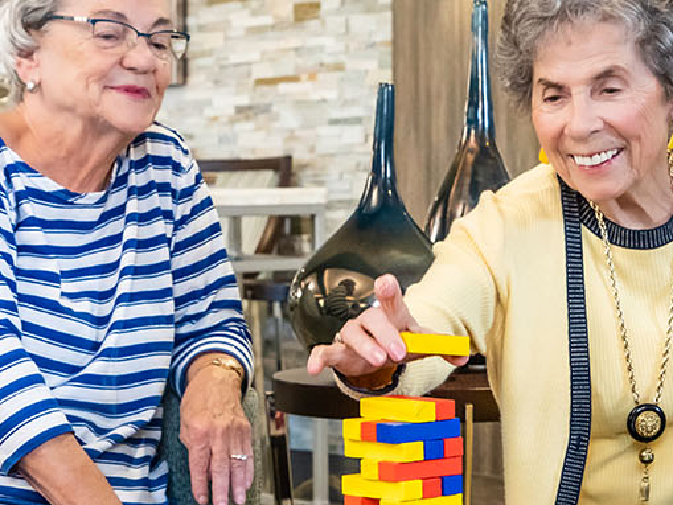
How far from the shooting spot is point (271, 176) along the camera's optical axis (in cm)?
630

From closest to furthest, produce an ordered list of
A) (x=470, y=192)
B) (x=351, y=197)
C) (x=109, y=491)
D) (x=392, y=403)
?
(x=392, y=403), (x=109, y=491), (x=470, y=192), (x=351, y=197)

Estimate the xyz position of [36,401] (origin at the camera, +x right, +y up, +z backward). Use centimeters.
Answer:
(-36, -18, -204)

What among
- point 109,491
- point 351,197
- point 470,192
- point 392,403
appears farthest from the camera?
point 351,197

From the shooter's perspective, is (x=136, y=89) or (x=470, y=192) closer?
(x=136, y=89)

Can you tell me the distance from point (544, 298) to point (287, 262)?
365cm

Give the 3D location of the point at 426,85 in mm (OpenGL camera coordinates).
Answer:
(299, 552, -5529)

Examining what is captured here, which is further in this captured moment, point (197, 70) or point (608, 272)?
point (197, 70)

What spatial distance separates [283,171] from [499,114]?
1.18 m

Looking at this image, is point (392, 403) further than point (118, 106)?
No

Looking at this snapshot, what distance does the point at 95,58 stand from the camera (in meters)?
2.21

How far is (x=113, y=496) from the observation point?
2.02 metres

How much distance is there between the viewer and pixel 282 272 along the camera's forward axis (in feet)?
18.6

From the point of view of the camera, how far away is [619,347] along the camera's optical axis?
2.08 metres

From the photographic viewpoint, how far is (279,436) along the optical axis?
3.23 m

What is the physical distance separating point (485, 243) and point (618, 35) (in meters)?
0.31

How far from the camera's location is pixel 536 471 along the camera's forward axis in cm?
207

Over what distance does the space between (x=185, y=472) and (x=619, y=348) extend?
2.10 ft

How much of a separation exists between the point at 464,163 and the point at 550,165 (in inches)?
23.0

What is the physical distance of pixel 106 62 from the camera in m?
2.21

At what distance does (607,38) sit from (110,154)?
69 centimetres

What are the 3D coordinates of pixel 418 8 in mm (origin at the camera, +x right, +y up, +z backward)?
(274, 806, -5554)

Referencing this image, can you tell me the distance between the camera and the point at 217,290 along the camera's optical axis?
2397 mm
